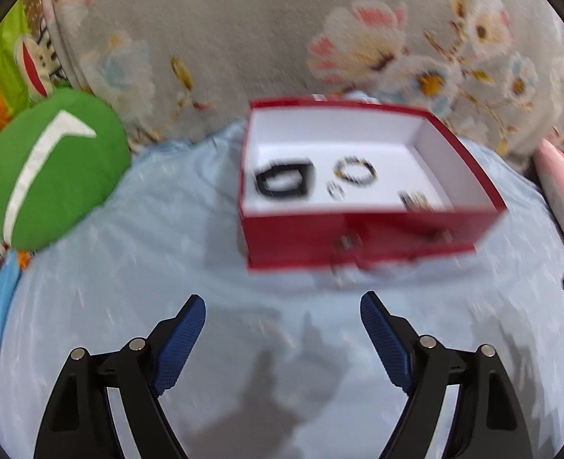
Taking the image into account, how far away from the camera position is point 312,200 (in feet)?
1.021

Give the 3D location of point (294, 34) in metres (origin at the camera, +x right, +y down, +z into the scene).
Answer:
(0.020, -0.308, 0.275)

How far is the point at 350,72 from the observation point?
1.103 feet

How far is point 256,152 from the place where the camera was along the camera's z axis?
0.355 metres

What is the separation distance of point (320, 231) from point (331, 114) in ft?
0.803

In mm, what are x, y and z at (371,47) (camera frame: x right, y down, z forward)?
(153, -311, 290)

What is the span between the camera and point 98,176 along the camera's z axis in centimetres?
32.7

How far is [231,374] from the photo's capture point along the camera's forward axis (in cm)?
17.2

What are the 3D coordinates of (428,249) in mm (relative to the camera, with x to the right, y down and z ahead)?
(177, 24, 242)

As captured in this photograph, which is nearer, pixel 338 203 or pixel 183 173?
pixel 338 203

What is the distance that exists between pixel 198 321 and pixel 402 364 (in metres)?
0.090

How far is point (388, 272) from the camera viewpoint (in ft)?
0.800

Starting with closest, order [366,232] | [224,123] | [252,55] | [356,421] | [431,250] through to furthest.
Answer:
1. [356,421]
2. [366,232]
3. [431,250]
4. [252,55]
5. [224,123]

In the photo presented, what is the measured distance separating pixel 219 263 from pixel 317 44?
36.5 centimetres

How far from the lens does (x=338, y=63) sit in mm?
321

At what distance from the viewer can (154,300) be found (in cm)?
21.8

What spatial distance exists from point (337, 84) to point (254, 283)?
366 mm

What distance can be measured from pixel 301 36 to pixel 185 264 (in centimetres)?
37.6

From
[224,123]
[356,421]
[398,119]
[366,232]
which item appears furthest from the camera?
[224,123]

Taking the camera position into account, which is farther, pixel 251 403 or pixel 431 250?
pixel 431 250

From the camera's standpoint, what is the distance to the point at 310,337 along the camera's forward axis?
197mm

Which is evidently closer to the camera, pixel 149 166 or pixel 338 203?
pixel 338 203

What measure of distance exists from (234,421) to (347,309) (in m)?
0.150
